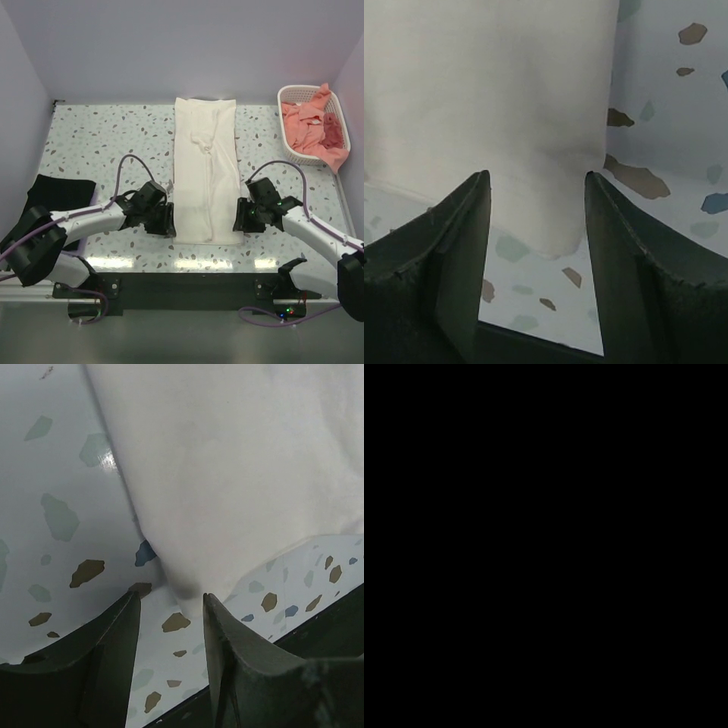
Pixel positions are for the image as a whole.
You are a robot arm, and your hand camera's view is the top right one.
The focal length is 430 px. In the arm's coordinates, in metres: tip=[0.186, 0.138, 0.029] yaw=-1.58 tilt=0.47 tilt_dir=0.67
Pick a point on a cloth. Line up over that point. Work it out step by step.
Cloth: pixel (434, 12)
Going straight down, the gripper lands at: (551, 153)
Offset right in the image ≈ -0.042 m
Offset up in the image ≈ 0.051 m
Image right, in the arm's axes = (cos(yaw), sin(yaw)) = (cos(-1.58), sin(-1.58)) = (-0.009, -1.000)
Image up, in the arm's axes = (-sin(yaw), cos(yaw)) = (1.000, -0.009)
Move = offset right * image right + offset up * image up = -0.042 * (-0.009, -1.000) + 0.051 * (1.000, -0.009) = (0.051, 0.042) m
Target = tip + move = (0.186, 0.138) + (0.051, 0.042) = (0.237, 0.180) m
Length of the move = sqrt(0.051^2 + 0.042^2) = 0.066 m
Lined up to begin with (within 0.02 m)? 0.066 >= 0.02, so no
